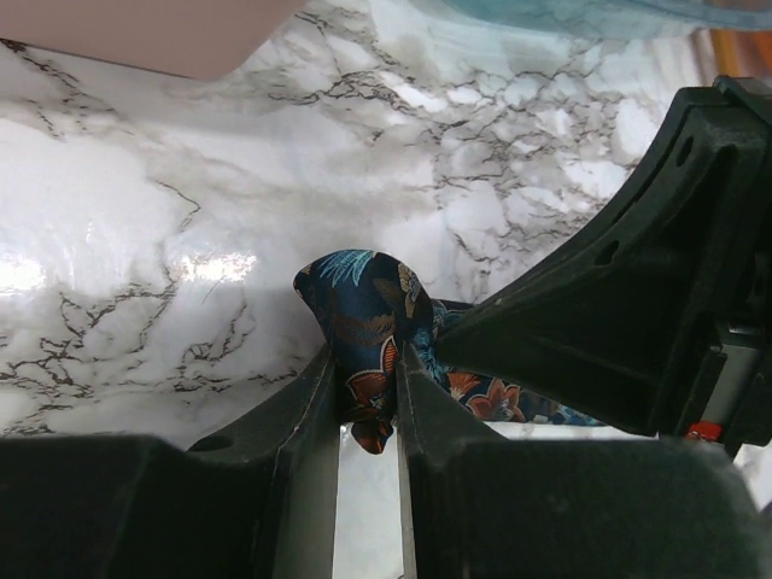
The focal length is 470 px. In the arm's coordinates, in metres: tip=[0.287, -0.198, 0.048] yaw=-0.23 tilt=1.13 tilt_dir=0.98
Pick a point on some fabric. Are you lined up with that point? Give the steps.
Fabric: pixel (370, 306)
Where the gripper would land if lowered vertically: (316, 355)
Offset right in the picture ~ -0.016 m (measured parallel to the ground, though from here the point appears right of the landing spot)
Offset up in the picture ~ 0.012 m
Picture right, in the arm's axes = (cos(yaw), sin(yaw)) = (cos(-0.23), sin(-0.23)) = (0.974, -0.228)
Picture up, in the arm's axes = (-sin(yaw), cos(yaw)) = (0.228, 0.974)
Move = offset right * picture right + offset up * picture up = -0.016 * (0.974, -0.228) + 0.012 * (0.228, 0.974) = (-0.013, 0.015) m
Target = tip + move = (0.287, -0.198) + (-0.013, 0.015) = (0.274, -0.183) m
Distance to move = sqrt((-0.013)**2 + 0.015**2) = 0.01985 m
Lined up (within 0.02 m)? 0.01985 < 0.02, so yes
